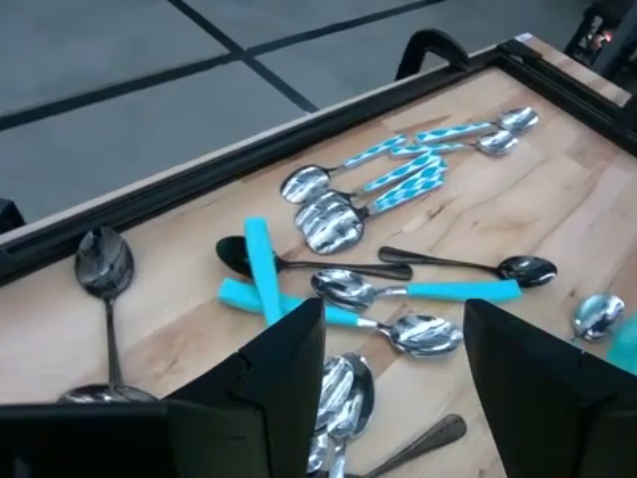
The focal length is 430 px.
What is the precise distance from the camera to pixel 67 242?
33.7cm

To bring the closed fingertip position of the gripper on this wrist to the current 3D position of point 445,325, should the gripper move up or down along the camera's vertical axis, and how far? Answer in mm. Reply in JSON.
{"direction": "down", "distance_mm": 49}

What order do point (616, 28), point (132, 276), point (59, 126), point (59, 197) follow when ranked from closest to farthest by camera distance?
point (132, 276), point (59, 197), point (59, 126), point (616, 28)

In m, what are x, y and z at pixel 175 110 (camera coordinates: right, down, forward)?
(-0.566, -0.513, 1.778)

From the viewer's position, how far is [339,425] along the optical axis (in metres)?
0.289

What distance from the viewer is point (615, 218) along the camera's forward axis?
488 mm

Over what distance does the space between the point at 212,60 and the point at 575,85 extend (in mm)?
1758

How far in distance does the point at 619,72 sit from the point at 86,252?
2.680 meters

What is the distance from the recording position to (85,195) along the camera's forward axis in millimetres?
1452

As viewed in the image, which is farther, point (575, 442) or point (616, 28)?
point (616, 28)

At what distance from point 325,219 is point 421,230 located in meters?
0.098

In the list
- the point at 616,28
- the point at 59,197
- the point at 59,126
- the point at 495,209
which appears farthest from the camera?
the point at 616,28

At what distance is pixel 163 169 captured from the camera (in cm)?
156.8

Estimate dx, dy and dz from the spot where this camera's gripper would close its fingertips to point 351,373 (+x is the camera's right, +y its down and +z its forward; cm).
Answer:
(0.3, 7.3, 18.7)

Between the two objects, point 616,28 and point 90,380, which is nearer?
point 90,380

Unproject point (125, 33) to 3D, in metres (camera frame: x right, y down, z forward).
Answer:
(-0.884, -0.945, 2.061)

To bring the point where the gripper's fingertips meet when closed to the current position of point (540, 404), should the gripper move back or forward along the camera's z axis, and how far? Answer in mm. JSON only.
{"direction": "back", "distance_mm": 41}

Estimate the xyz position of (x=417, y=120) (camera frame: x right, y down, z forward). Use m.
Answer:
(0.127, -0.151, 0.541)

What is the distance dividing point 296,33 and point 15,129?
1405mm

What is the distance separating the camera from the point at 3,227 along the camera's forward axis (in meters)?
0.685

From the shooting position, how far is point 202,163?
0.412 metres

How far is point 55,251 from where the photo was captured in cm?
33.7

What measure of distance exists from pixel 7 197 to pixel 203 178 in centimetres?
131.8

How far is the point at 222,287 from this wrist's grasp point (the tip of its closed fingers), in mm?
248

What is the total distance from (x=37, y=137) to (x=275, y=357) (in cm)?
182.2

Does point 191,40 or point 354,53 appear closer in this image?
point 191,40

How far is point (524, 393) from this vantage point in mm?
73
